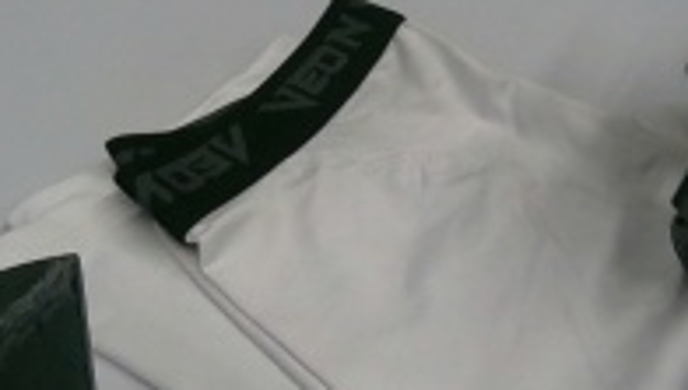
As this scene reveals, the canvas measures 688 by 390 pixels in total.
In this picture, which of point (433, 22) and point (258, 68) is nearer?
point (258, 68)

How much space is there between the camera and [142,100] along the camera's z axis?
35.1 cm

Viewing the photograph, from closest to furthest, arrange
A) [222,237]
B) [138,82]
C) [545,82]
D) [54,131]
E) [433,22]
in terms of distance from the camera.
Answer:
1. [222,237]
2. [54,131]
3. [138,82]
4. [545,82]
5. [433,22]

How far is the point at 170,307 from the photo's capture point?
25.6 centimetres

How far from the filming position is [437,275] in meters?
0.281

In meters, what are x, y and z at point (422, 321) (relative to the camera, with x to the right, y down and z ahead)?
(0.028, 0.044, 0.263)

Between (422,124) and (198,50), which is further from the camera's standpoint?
(198,50)

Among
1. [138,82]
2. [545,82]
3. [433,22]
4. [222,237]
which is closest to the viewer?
[222,237]

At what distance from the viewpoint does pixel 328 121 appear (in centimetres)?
33.6

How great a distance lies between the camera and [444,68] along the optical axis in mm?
361

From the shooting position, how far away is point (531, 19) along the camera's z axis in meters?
0.452

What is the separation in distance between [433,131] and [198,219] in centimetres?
11.8

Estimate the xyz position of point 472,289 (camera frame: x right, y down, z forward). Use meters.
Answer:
(0.047, 0.035, 0.277)

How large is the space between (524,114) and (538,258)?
8.5cm

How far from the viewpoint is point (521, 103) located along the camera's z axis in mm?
353

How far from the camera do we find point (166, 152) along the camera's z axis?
0.986 ft

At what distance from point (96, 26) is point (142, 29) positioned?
2.3 centimetres

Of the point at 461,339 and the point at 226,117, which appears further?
the point at 226,117

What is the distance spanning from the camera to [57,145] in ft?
1.049

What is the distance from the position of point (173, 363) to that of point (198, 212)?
61 mm

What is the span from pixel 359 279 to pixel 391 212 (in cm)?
3.6

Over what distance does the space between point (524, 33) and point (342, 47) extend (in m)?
0.130

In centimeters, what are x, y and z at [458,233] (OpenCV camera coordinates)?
(4.6, 1.6, 30.1)
